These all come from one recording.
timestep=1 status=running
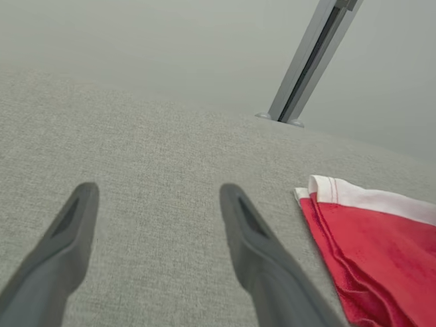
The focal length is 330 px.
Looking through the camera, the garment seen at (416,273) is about 221 millimetres away.
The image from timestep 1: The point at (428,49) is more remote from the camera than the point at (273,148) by 325 millimetres.
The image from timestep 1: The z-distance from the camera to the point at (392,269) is 220 millimetres.
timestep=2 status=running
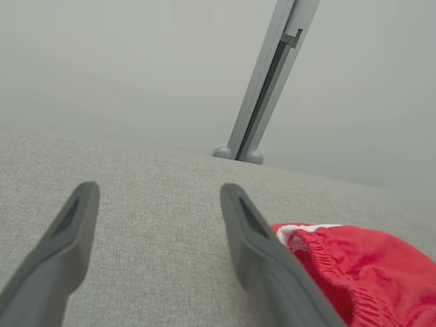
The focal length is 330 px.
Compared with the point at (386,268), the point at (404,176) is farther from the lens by 618 millimetres.
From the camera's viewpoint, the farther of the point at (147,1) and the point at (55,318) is the point at (147,1).
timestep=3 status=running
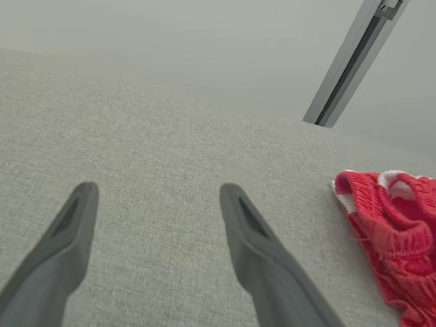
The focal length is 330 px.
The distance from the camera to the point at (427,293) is 185 millimetres.
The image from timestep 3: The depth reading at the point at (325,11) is 617 millimetres.
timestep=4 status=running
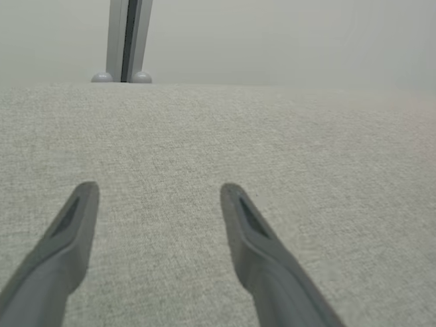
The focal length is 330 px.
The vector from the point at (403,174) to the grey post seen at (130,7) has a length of 487 millimetres.
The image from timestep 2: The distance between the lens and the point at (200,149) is 717 millimetres.
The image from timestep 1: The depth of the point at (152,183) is 240 millimetres.
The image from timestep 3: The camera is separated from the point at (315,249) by 225 millimetres.
